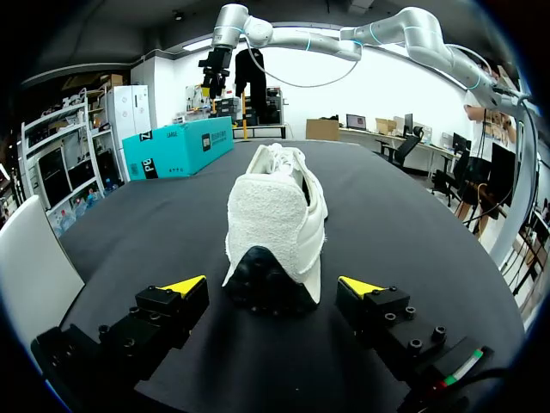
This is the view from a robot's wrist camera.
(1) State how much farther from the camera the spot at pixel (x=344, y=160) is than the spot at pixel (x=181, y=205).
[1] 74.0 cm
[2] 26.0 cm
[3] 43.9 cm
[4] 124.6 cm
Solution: 2
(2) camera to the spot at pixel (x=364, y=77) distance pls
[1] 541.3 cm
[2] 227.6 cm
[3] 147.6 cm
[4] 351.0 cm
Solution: 2
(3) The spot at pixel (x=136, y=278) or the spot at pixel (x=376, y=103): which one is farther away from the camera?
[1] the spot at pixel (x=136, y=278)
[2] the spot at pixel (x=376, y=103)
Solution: 2
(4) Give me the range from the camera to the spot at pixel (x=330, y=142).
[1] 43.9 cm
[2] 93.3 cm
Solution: 2
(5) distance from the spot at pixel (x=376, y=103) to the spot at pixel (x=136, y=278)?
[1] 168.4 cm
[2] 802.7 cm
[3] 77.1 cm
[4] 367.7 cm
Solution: 4
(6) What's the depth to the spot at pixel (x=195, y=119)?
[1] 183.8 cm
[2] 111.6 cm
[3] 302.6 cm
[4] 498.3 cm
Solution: 3
